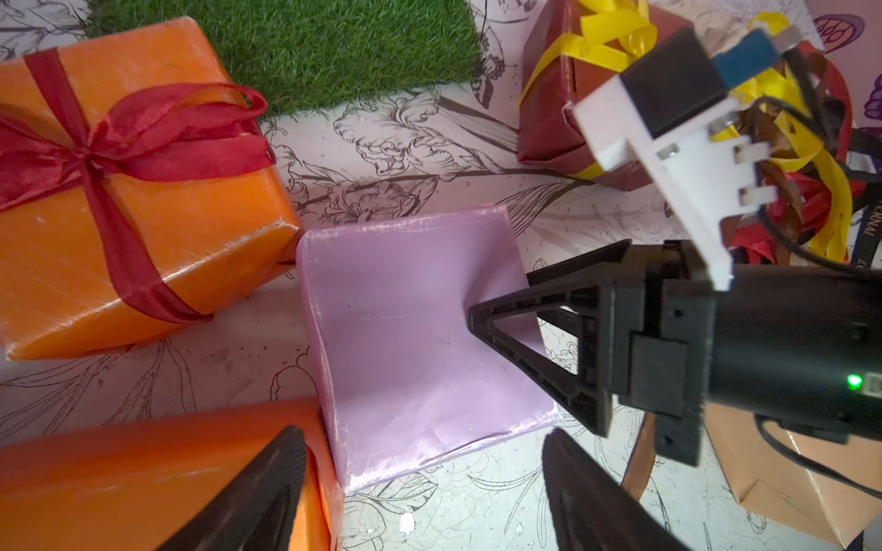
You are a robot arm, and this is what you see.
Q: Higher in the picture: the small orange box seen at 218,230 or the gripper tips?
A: The small orange box seen at 218,230
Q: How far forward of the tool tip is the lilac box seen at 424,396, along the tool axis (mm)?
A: 58 millimeters
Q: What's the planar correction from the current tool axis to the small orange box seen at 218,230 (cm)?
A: Left 10.6 centimeters, up 3.3 centimeters
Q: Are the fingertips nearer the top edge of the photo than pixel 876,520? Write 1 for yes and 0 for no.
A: 1
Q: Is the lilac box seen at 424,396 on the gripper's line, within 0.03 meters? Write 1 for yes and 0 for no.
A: 0
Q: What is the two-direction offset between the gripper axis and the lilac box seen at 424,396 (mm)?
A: Left 1 millimeter, down 45 millimeters
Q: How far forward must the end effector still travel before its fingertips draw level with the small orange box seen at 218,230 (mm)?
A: 87 millimeters
